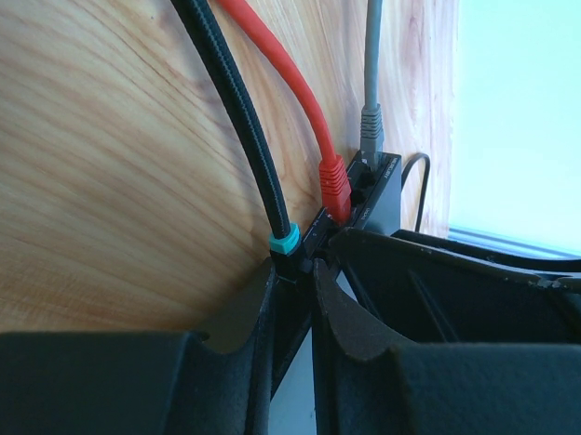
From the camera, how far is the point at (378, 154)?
~19.3 cm.

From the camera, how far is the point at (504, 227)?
~76.7 cm.

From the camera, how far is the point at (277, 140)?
~13.8 cm.

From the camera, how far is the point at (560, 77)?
~41.1 cm.

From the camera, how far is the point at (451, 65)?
~41.1 cm.

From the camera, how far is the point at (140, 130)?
~8.6 cm.

